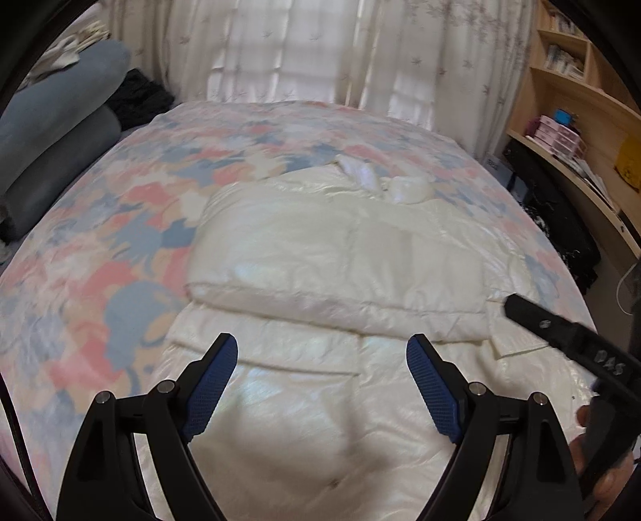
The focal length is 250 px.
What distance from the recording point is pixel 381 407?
0.189 meters

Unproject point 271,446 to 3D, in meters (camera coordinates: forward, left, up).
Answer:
(0.150, 0.035, -0.131)

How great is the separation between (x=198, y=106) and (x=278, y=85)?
449mm

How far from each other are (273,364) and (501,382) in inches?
10.32

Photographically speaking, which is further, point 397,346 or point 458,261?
point 458,261

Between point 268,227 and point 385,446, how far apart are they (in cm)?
25.3

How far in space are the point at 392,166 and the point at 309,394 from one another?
1.990 ft

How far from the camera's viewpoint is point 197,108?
81.6 cm

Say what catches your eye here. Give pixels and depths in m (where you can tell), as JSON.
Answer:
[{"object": "curtains", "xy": [305, 48]}, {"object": "puffer coat", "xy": [341, 257], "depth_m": 0.263}, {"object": "floral bedspread", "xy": [100, 225]}]

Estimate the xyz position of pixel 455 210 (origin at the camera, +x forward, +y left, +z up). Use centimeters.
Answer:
(45.5, -28.8, 13.0)

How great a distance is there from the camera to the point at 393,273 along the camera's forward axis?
263 millimetres

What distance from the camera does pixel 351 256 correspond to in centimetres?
26.6

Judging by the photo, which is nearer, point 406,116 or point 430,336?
point 430,336

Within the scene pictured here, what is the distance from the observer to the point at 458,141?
1.047 meters

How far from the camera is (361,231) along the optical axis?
0.294 meters

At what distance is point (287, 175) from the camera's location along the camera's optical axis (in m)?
0.405

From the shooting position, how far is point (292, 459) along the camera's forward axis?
14.6cm
